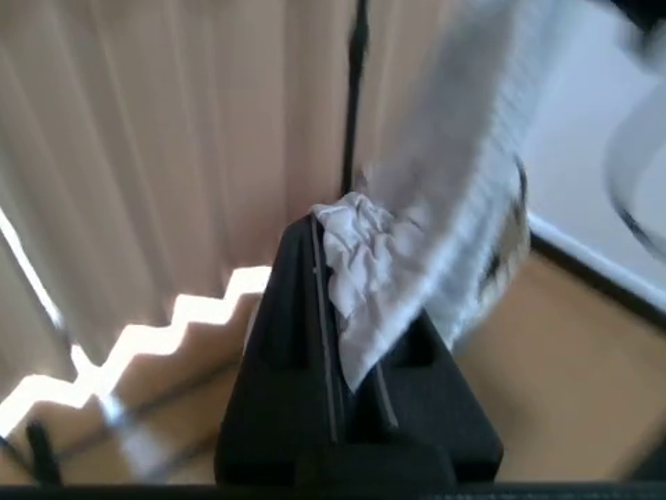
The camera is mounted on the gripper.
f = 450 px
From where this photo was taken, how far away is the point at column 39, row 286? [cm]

About 85.9 centimeters.

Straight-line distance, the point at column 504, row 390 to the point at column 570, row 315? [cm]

About 36.5 centimeters.

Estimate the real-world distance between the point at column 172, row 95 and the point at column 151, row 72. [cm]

About 5.2 centimeters.

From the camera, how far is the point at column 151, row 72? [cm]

About 77.3 centimeters.

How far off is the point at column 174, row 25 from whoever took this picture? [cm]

About 73.7 centimeters.

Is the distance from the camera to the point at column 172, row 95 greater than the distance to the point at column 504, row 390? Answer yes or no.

No.

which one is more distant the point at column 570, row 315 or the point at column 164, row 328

The point at column 570, row 315.

